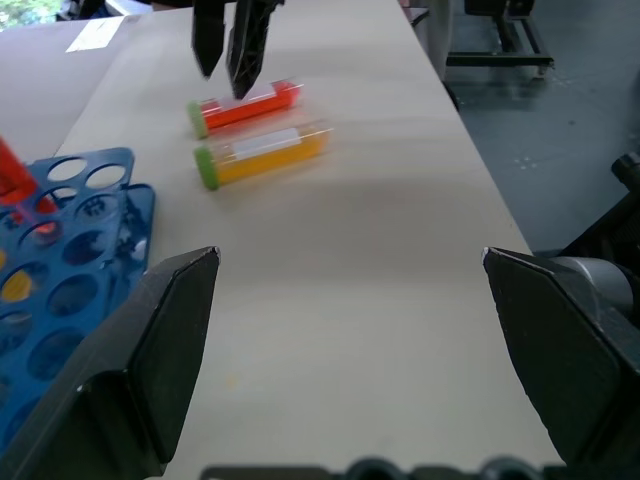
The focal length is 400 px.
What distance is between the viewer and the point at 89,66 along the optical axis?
1.725 ft

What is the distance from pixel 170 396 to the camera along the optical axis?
2.73 inches

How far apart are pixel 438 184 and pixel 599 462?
0.26 metres

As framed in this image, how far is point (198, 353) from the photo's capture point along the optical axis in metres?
0.08

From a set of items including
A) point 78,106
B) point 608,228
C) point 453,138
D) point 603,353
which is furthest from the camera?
point 608,228

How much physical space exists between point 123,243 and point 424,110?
0.28 meters

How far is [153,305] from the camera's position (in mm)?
68

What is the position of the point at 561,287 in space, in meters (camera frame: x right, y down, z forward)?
(0.045, 0.009, 0.073)

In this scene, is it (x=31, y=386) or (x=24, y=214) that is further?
(x=24, y=214)

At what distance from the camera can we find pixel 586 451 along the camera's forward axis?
67 mm

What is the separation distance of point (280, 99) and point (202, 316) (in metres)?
0.34

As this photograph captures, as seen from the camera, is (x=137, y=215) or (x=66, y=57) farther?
(x=66, y=57)

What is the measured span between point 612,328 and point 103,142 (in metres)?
0.44

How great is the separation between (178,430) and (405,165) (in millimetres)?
285

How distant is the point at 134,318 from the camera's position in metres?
0.07

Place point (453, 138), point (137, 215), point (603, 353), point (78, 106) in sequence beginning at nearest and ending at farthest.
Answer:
point (603, 353)
point (137, 215)
point (453, 138)
point (78, 106)

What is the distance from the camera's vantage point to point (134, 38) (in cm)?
57.6

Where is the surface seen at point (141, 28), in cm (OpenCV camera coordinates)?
(-27.3, -32.6, 59.7)

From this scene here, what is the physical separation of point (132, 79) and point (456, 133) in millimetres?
393

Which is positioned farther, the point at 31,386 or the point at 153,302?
the point at 31,386

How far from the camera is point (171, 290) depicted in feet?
0.24

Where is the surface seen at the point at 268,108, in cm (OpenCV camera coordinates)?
(-5.1, -13.1, 38.9)

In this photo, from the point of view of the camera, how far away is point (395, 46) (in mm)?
470
